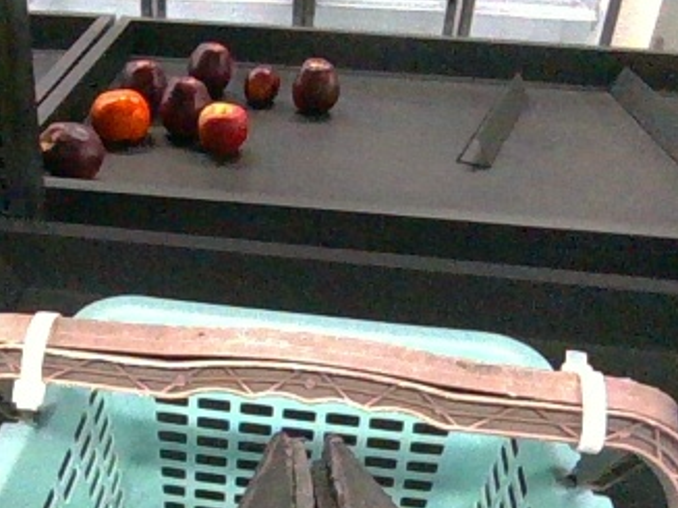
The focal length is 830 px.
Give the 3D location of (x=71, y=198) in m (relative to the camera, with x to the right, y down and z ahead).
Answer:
(-0.317, -0.067, 0.953)

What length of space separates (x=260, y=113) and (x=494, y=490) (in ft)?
3.352

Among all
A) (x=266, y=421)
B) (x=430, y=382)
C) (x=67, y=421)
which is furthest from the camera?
(x=266, y=421)

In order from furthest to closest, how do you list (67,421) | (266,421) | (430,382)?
(266,421), (67,421), (430,382)

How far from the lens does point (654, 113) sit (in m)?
1.446

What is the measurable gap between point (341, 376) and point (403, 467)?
252 mm

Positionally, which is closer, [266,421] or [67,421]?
[67,421]

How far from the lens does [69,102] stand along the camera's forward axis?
120.4cm

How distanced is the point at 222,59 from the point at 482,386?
49.14 inches

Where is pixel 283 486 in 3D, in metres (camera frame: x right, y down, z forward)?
(-0.006, 0.024, 0.086)

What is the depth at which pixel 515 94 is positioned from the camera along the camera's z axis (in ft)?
4.992

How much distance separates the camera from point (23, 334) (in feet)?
0.961

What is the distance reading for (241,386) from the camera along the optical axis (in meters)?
0.294

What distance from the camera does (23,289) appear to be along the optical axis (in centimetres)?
85.4

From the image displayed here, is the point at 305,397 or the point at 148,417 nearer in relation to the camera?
the point at 305,397

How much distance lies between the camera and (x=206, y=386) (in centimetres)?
29.2

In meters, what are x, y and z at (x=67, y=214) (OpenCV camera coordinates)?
(-0.326, -0.048, 0.963)

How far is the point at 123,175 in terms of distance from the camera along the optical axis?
3.811 feet

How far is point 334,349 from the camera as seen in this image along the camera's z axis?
296 millimetres

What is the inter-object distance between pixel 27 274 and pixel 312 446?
0.831 meters

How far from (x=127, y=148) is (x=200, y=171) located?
0.147 meters

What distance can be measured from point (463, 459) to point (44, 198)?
23.68 inches
